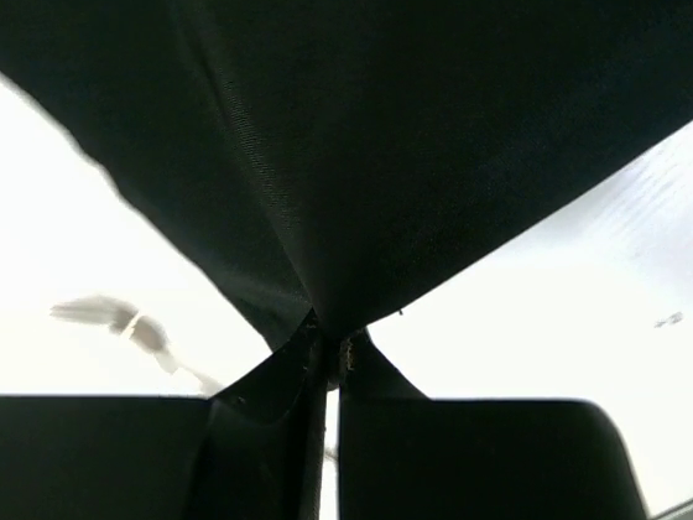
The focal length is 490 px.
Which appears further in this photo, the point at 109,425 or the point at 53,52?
the point at 53,52

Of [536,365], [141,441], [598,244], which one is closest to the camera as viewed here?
[141,441]

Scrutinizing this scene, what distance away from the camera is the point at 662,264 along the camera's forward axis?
165 mm

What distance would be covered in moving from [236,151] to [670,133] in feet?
0.464

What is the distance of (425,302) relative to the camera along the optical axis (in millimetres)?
204

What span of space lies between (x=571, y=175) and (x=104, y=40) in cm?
16.6

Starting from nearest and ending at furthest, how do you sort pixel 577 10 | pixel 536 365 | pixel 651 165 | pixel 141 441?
1. pixel 141 441
2. pixel 577 10
3. pixel 651 165
4. pixel 536 365

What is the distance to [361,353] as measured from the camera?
0.330 feet

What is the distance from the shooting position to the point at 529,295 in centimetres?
18.7

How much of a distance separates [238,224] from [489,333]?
0.114 m

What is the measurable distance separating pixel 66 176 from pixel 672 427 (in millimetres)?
291

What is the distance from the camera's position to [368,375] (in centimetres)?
8.8

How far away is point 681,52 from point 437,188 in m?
0.076

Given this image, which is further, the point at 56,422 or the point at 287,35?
the point at 287,35

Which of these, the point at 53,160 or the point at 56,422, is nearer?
the point at 56,422

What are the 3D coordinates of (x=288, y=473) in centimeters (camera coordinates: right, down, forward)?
(-0.6, 2.4, 5.5)

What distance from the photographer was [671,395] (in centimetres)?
19.7

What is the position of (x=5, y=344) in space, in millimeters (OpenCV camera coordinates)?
(-227, 57, 326)

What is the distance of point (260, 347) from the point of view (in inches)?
9.93

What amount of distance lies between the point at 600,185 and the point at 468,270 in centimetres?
5.6

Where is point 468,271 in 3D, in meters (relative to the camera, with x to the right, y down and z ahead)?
(0.048, 0.005, 0.189)

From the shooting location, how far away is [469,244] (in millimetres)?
172

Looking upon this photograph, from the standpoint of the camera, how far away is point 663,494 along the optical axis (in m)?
0.234
